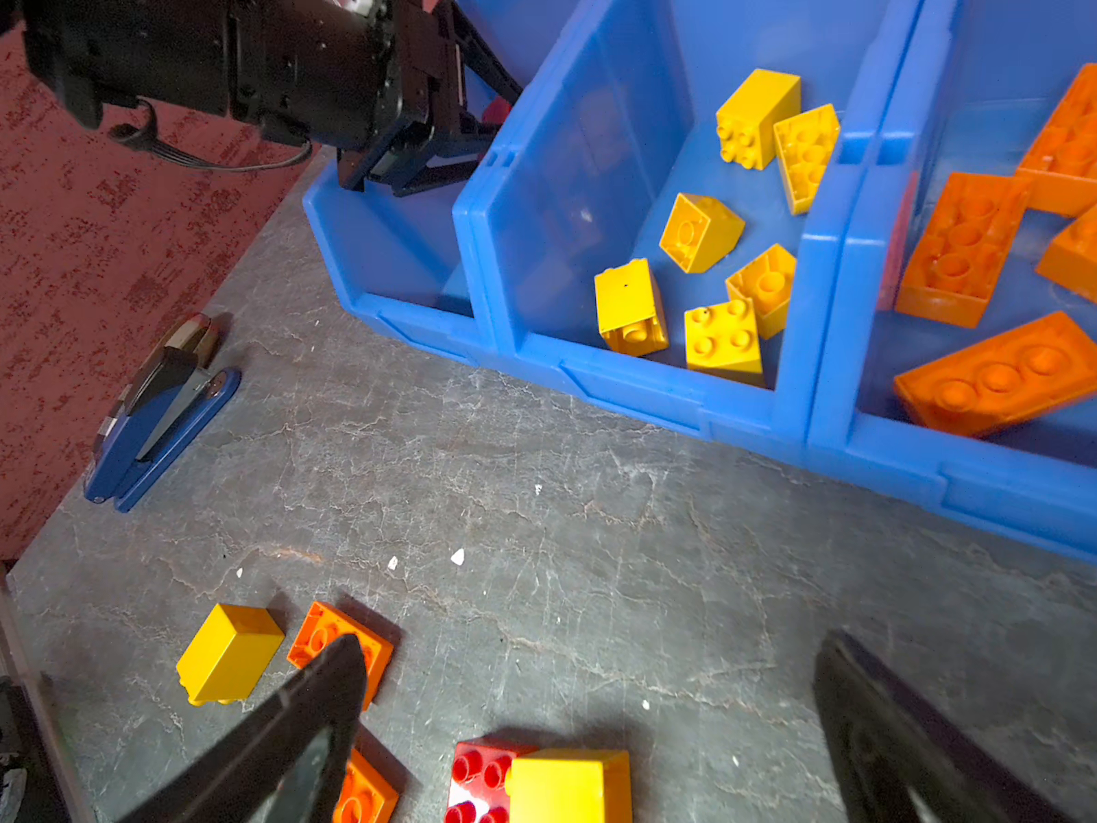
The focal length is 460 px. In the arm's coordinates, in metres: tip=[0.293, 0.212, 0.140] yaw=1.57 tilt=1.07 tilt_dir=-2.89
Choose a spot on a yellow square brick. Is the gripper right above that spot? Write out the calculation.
Yellow square brick: pixel (561, 784)
Where the gripper would land: (703, 681)
Error right in the picture ≈ -0.050 m
Error up in the picture ≈ -0.031 m
Picture right, in the arm's axes = (cos(yaw), sin(yaw)) = (cos(1.57), sin(1.57)) = (0.001, 1.000)
Picture up, in the arm's axes = (-sin(yaw), cos(yaw)) = (-1.000, 0.001)
Move = error right × picture right + error up × picture up = -0.050 × (0.001, 1.000) + (-0.031) × (-1.000, 0.001) = (0.031, -0.050) m
Target = tip + move = (0.293, 0.212) + (0.031, -0.050) = (0.324, 0.162) m
Length of the move = √(0.031² + (-0.050)²) = 0.059 m
Lined up (within 0.02 m)? 0.059 ≥ 0.02, so no
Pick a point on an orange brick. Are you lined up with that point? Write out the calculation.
Orange brick: pixel (1041, 367)
Where the gripper would land: (703, 681)
Error right in the picture ≈ 0.148 m
Error up in the picture ≈ 0.096 m
Picture right, in the arm's axes = (cos(yaw), sin(yaw)) = (cos(1.57), sin(1.57)) = (0.001, 1.000)
Picture up, in the arm's axes = (-sin(yaw), cos(yaw)) = (-1.000, 0.001)
Move = error right × picture right + error up × picture up = 0.148 × (0.001, 1.000) + 0.096 × (-1.000, 0.001) = (-0.096, 0.148) m
Target = tip + move = (0.293, 0.212) + (-0.096, 0.148) = (0.197, 0.360) m
Length of the move = √((-0.096)² + 0.148²) = 0.176 m
Lined up (within 0.02 m)? 0.176 ≥ 0.02, so no
